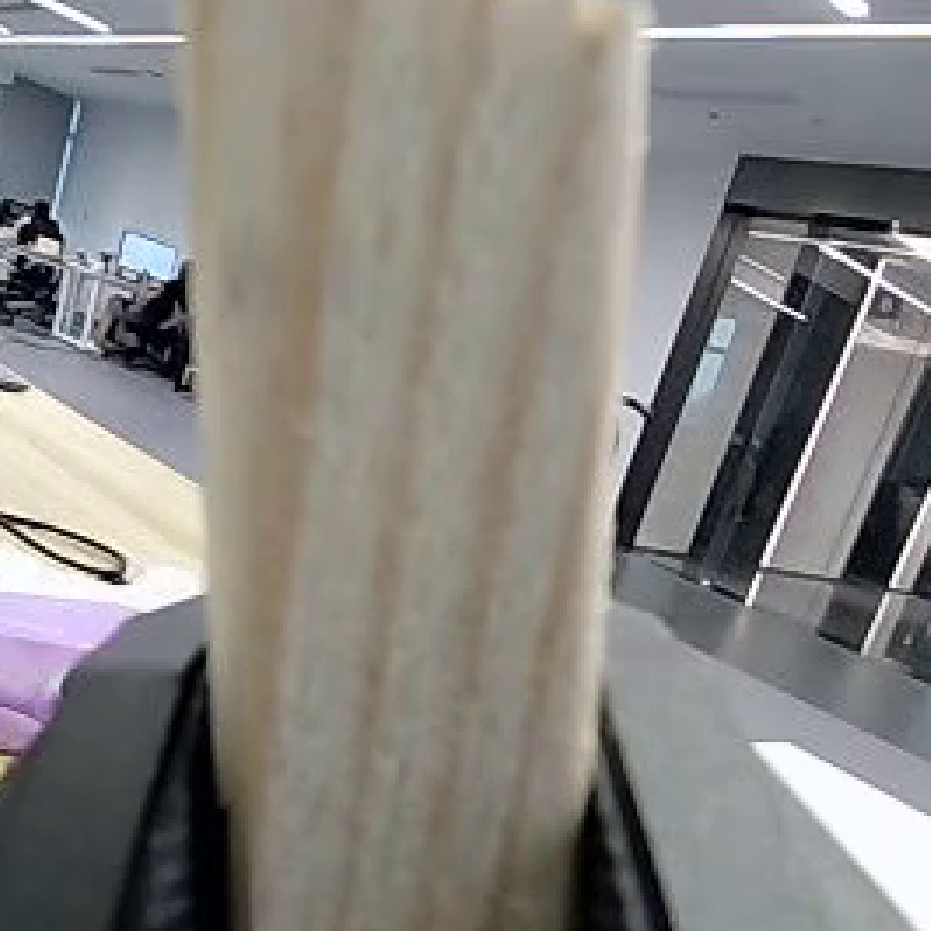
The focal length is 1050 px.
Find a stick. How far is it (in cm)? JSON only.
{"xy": [411, 110], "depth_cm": 5.7}
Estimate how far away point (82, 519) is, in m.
1.049
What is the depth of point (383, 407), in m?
0.061
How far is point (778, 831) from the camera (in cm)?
6.3
